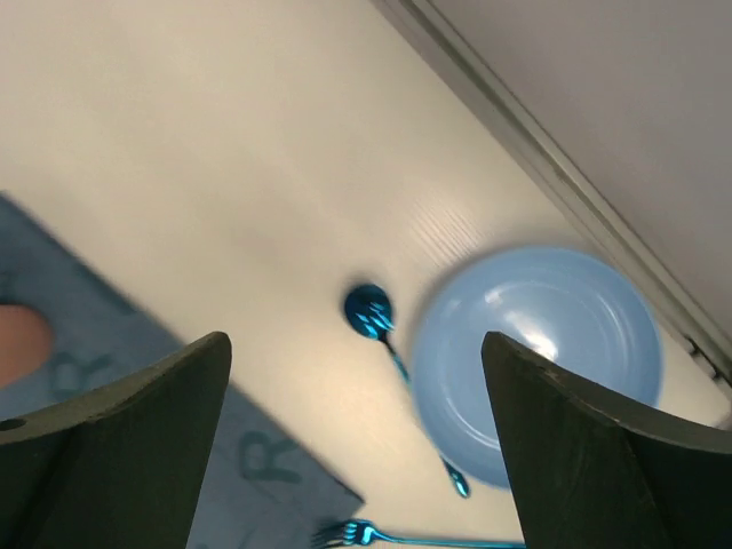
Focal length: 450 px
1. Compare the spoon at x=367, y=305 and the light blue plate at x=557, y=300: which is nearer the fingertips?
spoon
